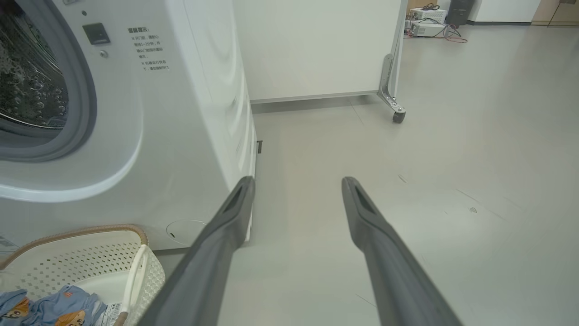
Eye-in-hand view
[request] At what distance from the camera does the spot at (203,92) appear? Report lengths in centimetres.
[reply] 29.1
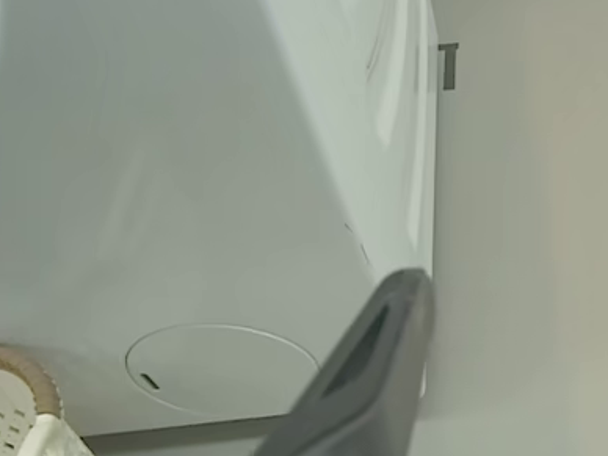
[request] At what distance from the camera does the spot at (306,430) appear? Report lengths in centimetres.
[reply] 8.1
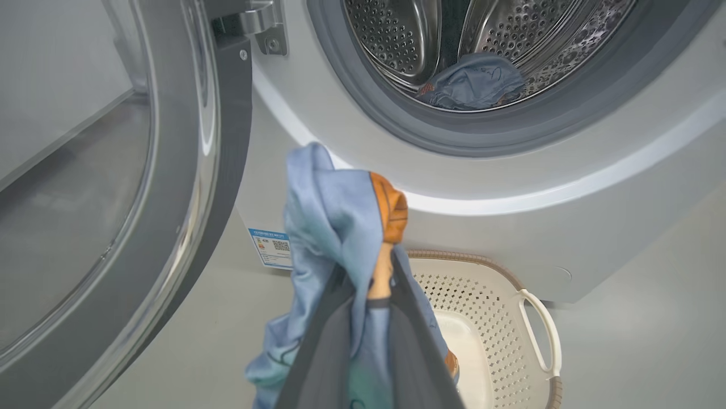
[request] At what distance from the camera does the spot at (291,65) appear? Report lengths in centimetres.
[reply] 26.3
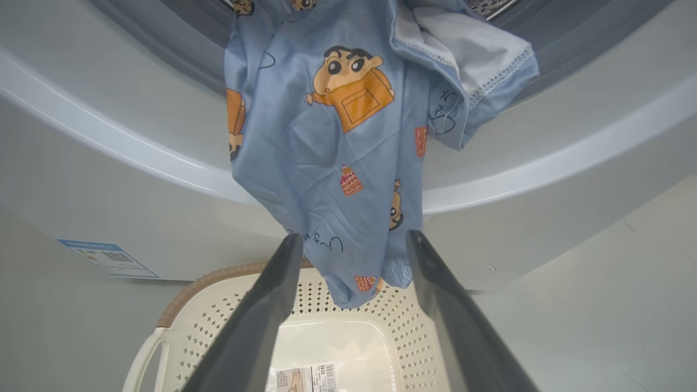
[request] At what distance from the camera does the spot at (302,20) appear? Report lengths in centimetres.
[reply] 14.2
